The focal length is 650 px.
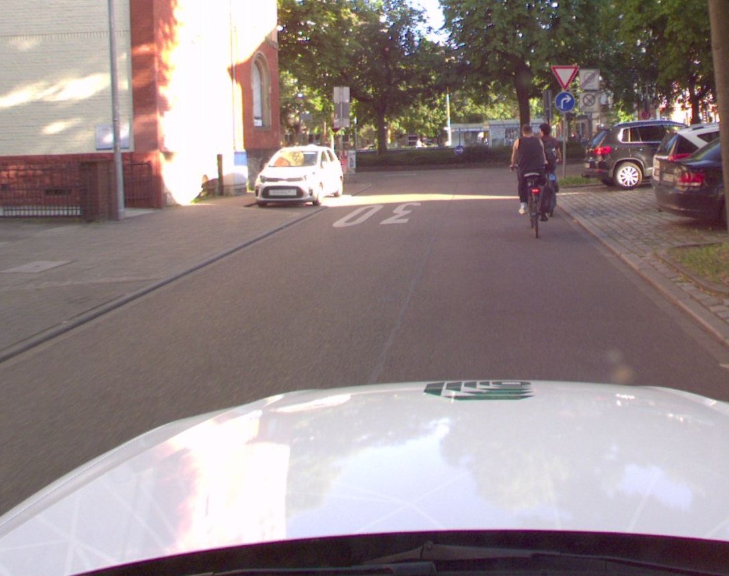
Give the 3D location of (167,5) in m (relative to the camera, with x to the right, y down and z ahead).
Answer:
(-5.02, -7.11, 16.54)

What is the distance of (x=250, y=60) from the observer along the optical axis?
21.9 metres

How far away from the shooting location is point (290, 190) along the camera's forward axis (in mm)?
16414

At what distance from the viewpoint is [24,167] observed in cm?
1716

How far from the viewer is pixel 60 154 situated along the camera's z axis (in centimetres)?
1700

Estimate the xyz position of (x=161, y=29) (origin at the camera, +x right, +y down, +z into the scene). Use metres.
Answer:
(-5.04, -6.36, 16.32)

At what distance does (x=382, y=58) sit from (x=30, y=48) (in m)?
21.4

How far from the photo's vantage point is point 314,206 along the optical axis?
53.3 ft

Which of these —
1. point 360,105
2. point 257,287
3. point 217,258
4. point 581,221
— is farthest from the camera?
point 360,105

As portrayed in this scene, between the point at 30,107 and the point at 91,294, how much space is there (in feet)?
37.5

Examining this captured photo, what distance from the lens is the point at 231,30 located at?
20656 millimetres

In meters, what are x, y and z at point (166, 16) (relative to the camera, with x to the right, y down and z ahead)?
(-5.02, -6.77, 16.50)

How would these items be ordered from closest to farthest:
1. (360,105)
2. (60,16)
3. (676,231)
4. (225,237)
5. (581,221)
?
(676,231), (581,221), (225,237), (60,16), (360,105)

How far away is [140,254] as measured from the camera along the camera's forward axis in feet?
33.1

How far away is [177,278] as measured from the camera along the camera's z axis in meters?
8.71

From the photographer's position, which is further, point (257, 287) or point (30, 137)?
point (30, 137)

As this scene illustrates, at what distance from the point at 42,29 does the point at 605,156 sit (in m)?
14.1

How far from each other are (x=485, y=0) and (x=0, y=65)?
21051mm

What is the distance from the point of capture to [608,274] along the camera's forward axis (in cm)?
696

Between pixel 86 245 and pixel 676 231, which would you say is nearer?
pixel 676 231

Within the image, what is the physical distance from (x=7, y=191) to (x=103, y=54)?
13.2 ft

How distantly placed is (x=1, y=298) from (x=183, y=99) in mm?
11228

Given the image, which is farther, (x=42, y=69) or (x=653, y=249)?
(x=42, y=69)
